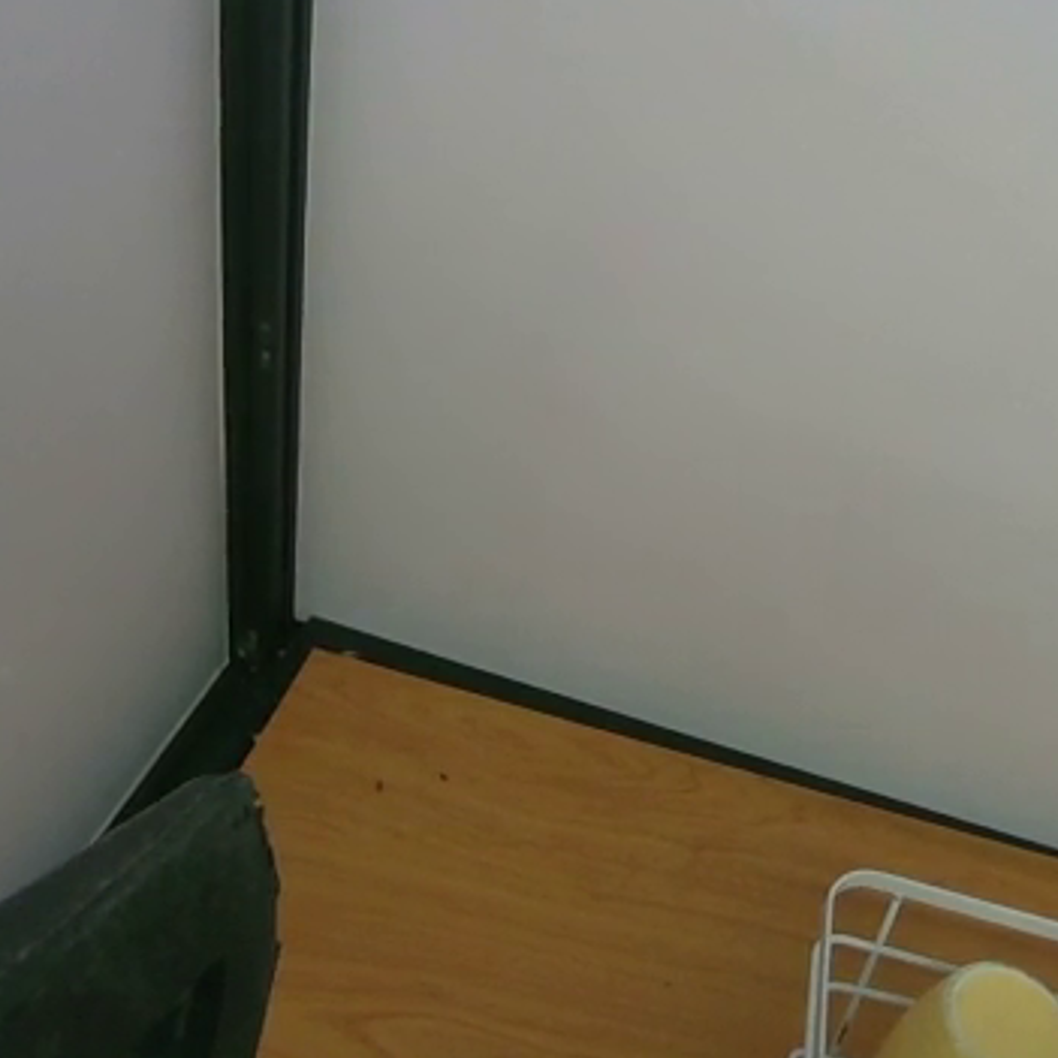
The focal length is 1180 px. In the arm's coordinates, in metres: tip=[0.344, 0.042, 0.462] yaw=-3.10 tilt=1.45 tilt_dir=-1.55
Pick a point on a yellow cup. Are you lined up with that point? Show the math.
Yellow cup: pixel (987, 1035)
Where the gripper would land if lowered straight down: below the image
Gap right in the image ≈ 0.191 m
Gap up in the image ≈ 0.199 m
Image right, in the arm's axes = (cos(yaw), sin(yaw)) = (cos(-3.10), sin(-3.10)) = (-0.999, -0.042)
Image up, in the arm's axes = (-sin(yaw), cos(yaw)) = (0.042, -0.999)
Move = gap right × image right + gap up × image up = 0.191 × (-0.999, -0.042) + 0.199 × (0.042, -0.999) = (-0.182, -0.207) m
New position = tip + move = (0.344, 0.042) + (-0.182, -0.207) = (0.162, -0.165) m
Length of the move = √((-0.182)² + (-0.207)²) = 0.276 m
Lined up (within 0.02 m)? 0.276 ≥ 0.02, so no
